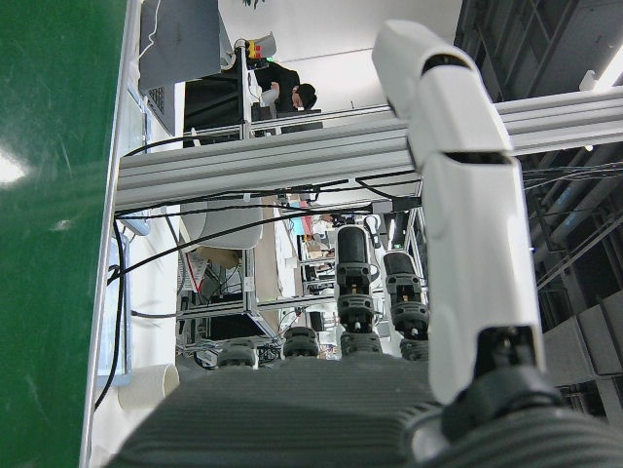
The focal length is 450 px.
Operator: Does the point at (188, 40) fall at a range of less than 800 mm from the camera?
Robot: No.
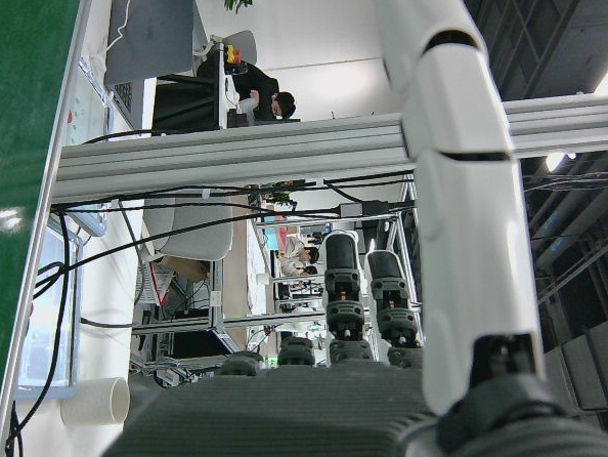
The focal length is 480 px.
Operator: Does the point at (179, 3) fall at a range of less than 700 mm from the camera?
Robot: No.
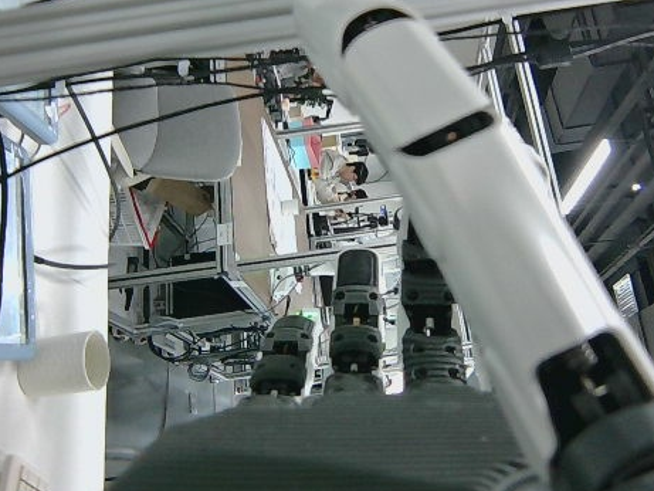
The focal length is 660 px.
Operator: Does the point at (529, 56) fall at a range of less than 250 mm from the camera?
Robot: No.
